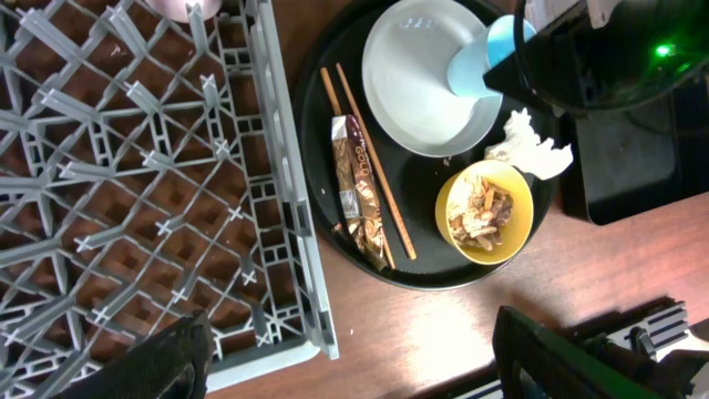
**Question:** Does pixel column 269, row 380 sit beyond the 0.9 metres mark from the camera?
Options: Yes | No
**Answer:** No

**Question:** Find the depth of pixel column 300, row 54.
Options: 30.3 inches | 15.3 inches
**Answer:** 15.3 inches

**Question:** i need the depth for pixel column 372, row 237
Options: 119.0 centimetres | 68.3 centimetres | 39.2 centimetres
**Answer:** 39.2 centimetres

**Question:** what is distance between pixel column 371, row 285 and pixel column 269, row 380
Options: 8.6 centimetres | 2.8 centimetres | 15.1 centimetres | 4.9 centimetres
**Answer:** 15.1 centimetres

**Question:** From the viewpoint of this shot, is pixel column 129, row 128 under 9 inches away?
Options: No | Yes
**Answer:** No

